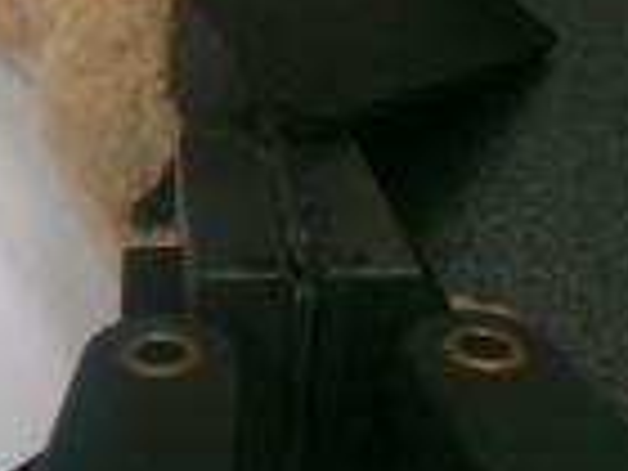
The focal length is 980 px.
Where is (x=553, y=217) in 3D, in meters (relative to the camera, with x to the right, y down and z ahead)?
(0.027, -0.002, 0.120)

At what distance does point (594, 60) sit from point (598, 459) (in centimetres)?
8.4

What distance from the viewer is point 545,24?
141 millimetres

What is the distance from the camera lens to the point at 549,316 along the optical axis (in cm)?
11.0

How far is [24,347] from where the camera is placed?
0.16 meters

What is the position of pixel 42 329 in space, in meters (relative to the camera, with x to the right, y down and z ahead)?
(-0.046, 0.016, 0.162)

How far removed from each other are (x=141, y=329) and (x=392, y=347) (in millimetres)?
21

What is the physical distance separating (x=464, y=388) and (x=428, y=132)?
0.07m

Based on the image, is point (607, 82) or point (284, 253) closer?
point (284, 253)

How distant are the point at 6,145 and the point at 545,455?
13.6 cm

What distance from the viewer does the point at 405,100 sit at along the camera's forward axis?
0.12m

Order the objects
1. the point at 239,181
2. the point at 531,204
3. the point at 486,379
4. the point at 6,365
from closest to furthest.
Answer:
the point at 486,379 → the point at 239,181 → the point at 531,204 → the point at 6,365

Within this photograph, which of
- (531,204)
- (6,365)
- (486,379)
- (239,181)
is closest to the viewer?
(486,379)

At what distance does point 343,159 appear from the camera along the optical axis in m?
0.10

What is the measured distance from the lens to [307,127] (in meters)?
0.11

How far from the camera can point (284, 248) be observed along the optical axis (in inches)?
3.33

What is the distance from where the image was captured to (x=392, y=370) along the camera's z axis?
0.08 m

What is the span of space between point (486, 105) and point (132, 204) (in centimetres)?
4.9

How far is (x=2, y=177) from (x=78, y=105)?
4.5 cm

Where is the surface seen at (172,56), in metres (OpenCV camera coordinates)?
(-0.021, -0.026, 0.141)

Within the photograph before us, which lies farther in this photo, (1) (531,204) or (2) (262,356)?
(1) (531,204)

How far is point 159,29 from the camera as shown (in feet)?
0.47

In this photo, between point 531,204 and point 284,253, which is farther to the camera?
point 531,204
